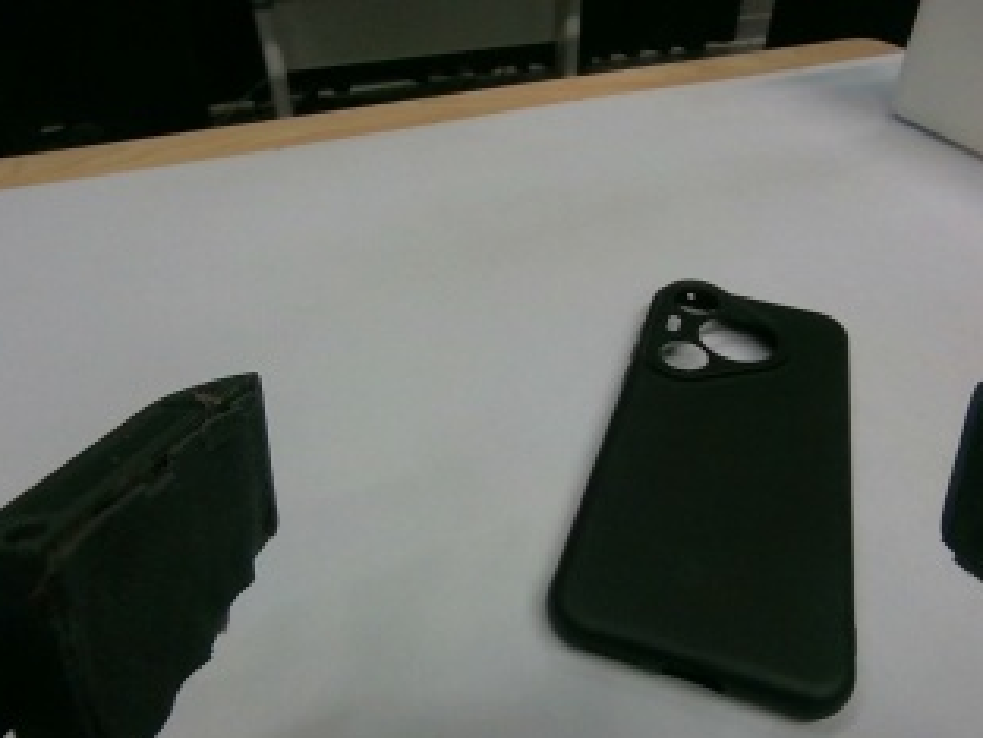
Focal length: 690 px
camera depth of the case @ (716, 506): 19.8 centimeters
width across the case @ (716, 506): 7.6 centimeters
